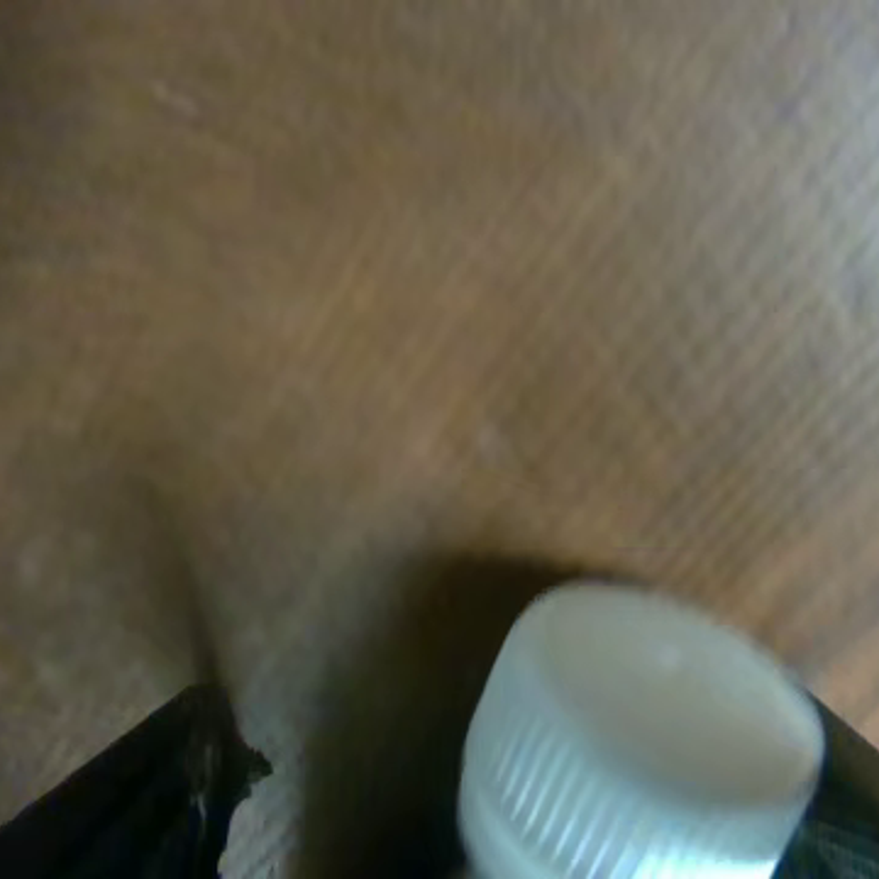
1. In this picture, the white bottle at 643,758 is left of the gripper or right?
right
